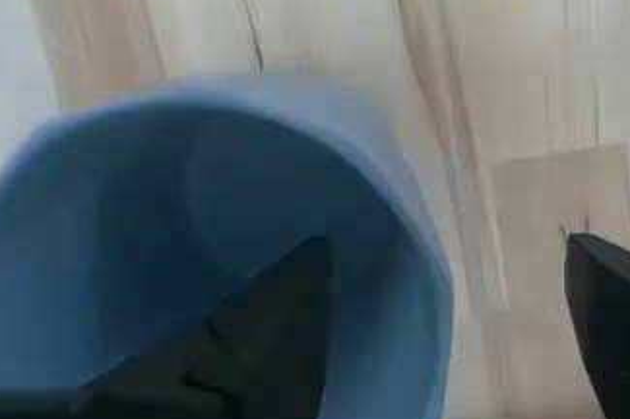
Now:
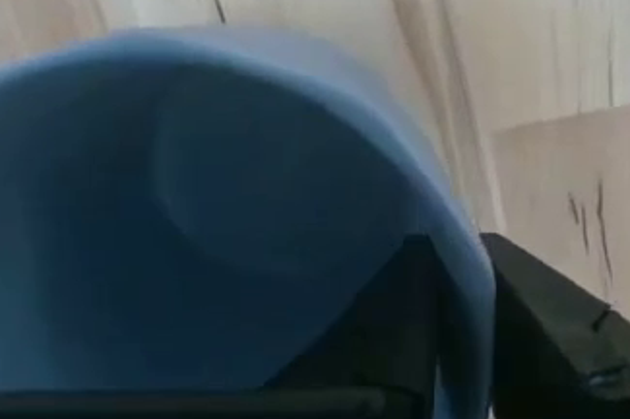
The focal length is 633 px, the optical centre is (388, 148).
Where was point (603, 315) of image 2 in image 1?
on the gripper
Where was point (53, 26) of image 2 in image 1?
[116, 60]
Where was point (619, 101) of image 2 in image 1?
[604, 141]
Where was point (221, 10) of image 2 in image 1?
[258, 49]
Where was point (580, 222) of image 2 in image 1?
hidden
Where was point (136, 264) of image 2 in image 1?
[180, 265]
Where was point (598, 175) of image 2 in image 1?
[585, 205]
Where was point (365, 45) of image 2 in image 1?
[381, 84]
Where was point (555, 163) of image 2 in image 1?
[546, 193]
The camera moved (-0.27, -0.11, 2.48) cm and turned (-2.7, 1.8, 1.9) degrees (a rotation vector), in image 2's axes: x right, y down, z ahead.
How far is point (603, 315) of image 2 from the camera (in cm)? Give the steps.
In image 1: it moves with the camera, so can't triangulate
Depth ≈ 7.4 cm
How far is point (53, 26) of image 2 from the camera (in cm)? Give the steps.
In image 1: (116, 60)
Lens distortion: small
Without the rotation = (116, 60) rotated by (2.7, -1.8, -1.9) degrees = (87, 38)
Parallax in x = 87 - 53 = 34 px
Pixels from centre = 87 - 388 = -301 px
Depth = (focal length * move right - pixels from centre * move ahead) / parallax = (633 * (-0.27) - (-301) * 2.48) / 34 = (-170.91 - (-746.48)) / 34 = 575.57 / 34 = 16.9 cm
